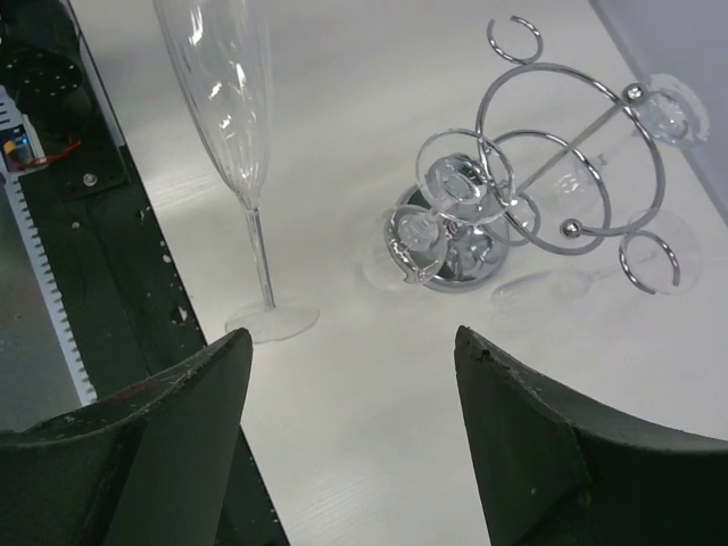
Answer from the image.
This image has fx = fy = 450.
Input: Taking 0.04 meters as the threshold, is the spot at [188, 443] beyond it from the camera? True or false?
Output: true
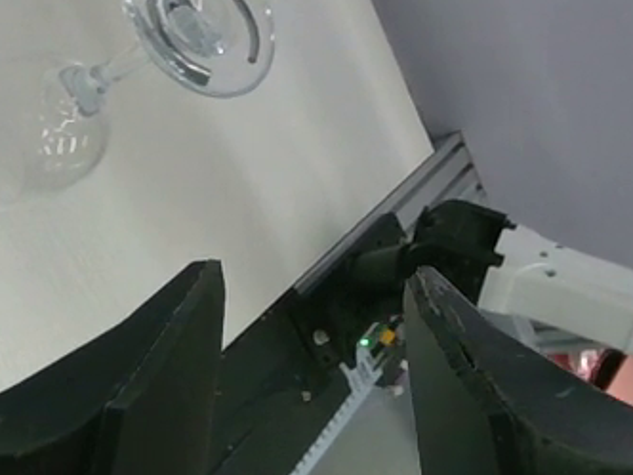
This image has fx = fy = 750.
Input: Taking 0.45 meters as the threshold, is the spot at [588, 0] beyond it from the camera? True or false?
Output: true
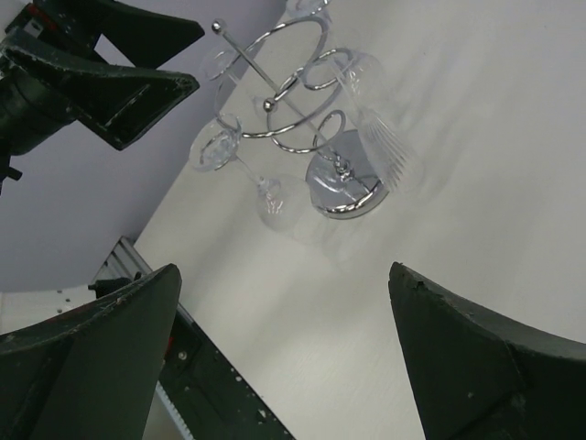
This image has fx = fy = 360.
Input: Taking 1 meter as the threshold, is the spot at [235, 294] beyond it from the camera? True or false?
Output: false
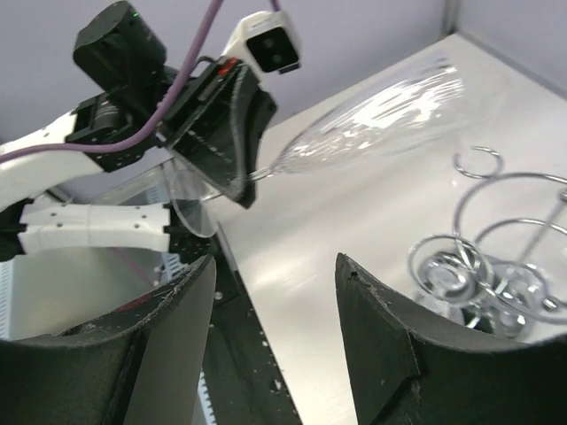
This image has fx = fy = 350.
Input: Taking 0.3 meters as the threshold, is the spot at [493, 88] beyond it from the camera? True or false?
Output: true
